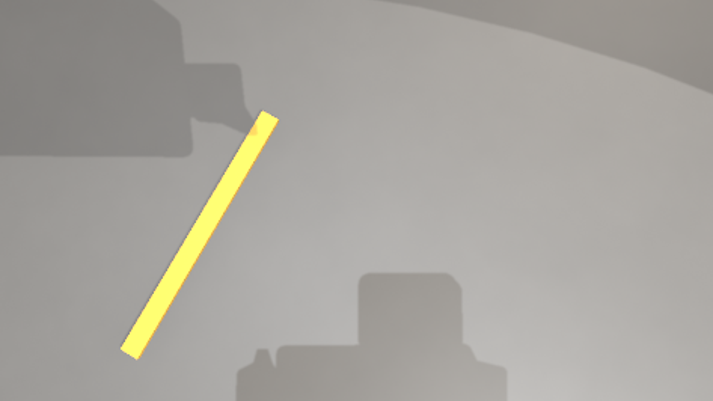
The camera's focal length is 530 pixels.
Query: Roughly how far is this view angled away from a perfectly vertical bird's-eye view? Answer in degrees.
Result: 11°
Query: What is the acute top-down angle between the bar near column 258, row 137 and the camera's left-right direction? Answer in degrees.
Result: 61°
